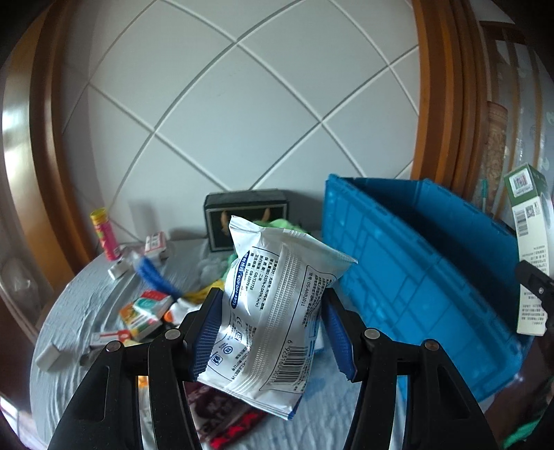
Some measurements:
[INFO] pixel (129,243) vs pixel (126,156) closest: Pixel (126,156)
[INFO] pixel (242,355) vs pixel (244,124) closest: Pixel (242,355)
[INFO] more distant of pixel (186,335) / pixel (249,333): Pixel (249,333)
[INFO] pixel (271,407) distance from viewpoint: 8.8 centimeters
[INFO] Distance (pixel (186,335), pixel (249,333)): 3.4 centimeters
